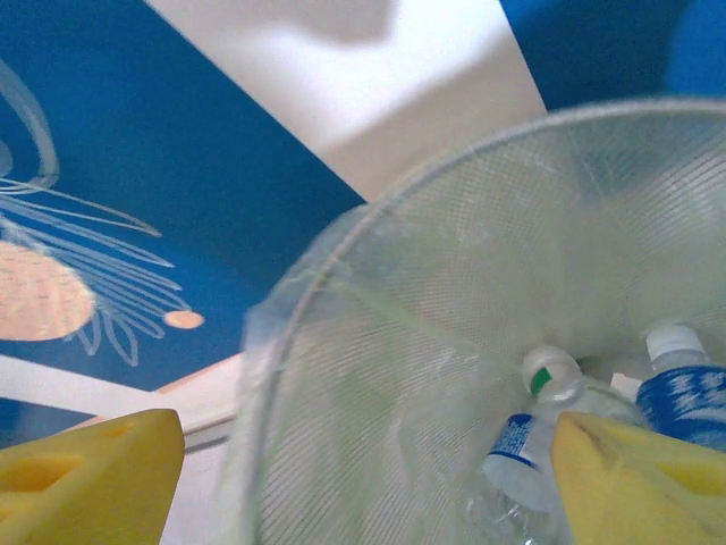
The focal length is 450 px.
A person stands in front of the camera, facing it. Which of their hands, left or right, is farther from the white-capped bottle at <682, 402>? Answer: right
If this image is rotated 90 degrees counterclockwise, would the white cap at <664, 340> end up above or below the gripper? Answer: above
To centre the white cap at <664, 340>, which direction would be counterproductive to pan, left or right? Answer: left
